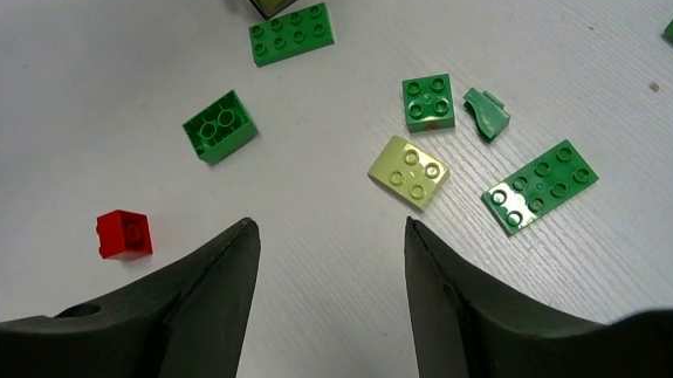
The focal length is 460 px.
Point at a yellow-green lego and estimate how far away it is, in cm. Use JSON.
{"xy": [403, 169], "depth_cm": 29.7}
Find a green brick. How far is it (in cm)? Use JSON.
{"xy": [556, 174], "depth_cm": 28.3}
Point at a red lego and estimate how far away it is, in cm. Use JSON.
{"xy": [122, 229], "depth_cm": 32.5}
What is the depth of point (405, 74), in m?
0.330
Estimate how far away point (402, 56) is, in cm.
33.4
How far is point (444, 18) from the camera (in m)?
0.332
